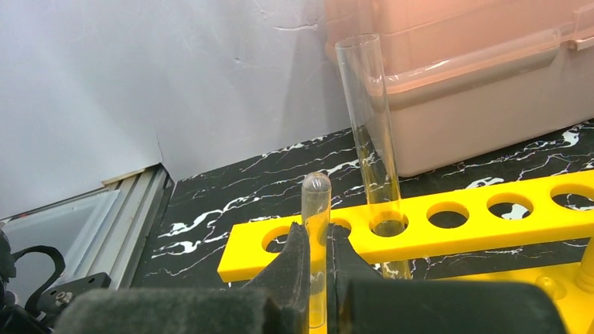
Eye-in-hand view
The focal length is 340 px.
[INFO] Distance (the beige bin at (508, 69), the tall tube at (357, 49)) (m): 0.224
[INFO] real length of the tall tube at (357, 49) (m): 0.101
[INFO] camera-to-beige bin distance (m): 0.292
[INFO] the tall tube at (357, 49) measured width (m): 0.017
